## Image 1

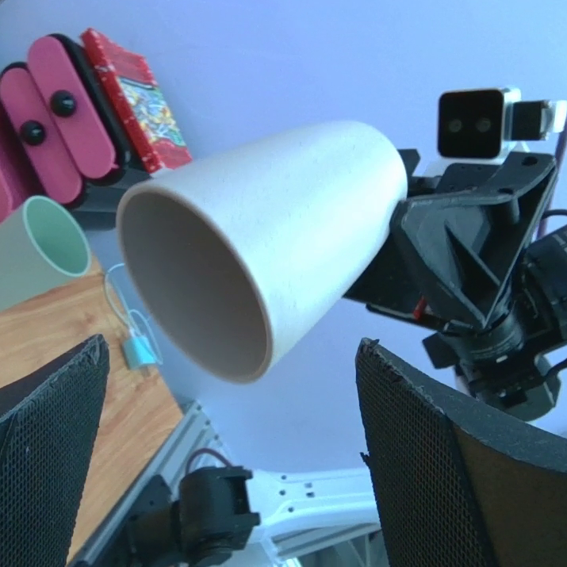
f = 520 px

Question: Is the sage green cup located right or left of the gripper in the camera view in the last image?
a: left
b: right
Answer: a

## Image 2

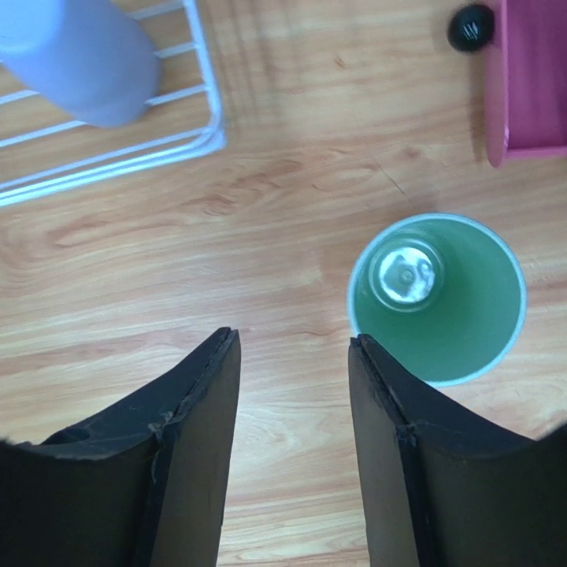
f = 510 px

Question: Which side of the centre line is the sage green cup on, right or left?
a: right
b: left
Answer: a

